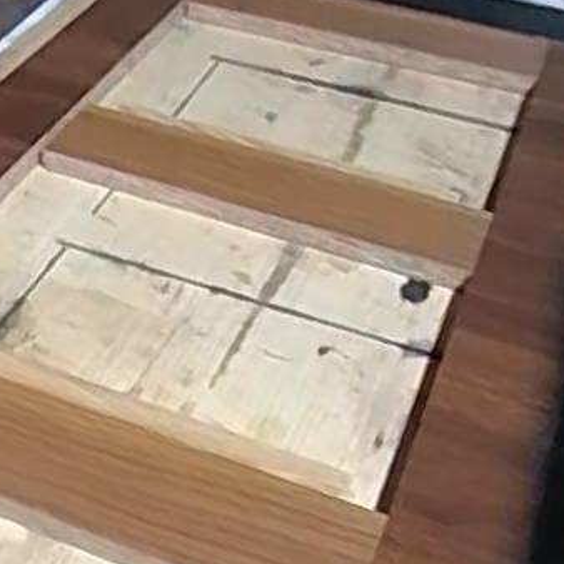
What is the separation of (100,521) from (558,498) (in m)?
0.20

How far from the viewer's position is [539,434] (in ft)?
1.65

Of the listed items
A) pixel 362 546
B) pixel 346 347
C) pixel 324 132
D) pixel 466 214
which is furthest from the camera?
pixel 324 132

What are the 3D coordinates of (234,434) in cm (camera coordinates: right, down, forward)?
(-2.3, 7.2, 49.7)

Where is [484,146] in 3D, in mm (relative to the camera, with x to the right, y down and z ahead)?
(138, -93, 720)

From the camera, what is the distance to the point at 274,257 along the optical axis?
2.006 ft

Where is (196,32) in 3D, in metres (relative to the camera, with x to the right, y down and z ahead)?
(-0.067, -0.194, 0.804)

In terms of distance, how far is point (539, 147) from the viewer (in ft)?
2.31

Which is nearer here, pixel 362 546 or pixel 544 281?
pixel 362 546

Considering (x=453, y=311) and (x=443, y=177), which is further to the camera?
(x=443, y=177)

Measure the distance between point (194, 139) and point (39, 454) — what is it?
26.5 centimetres

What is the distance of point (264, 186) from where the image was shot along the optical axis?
2.068 ft

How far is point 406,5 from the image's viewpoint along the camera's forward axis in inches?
32.71

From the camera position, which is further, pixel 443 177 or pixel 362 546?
pixel 443 177

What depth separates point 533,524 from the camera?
46.3cm

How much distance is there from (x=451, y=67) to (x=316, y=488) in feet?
1.35

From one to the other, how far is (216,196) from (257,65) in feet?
0.62

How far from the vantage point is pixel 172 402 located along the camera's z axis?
517mm

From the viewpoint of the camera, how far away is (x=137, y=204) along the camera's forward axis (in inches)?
24.98

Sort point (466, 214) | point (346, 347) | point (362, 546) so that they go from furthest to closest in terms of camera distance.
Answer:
1. point (466, 214)
2. point (346, 347)
3. point (362, 546)

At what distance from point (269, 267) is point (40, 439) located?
183 mm

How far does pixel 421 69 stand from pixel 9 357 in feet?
1.33

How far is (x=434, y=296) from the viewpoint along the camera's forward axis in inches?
23.38
